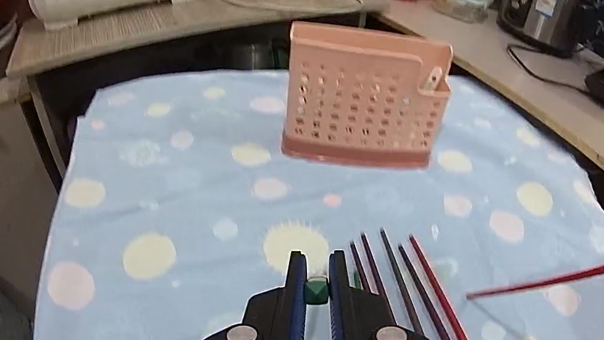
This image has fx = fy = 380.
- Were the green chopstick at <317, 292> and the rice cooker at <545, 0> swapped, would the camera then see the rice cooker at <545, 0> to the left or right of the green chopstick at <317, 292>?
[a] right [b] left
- b
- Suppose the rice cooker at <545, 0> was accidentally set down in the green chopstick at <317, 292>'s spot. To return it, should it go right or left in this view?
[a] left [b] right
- b
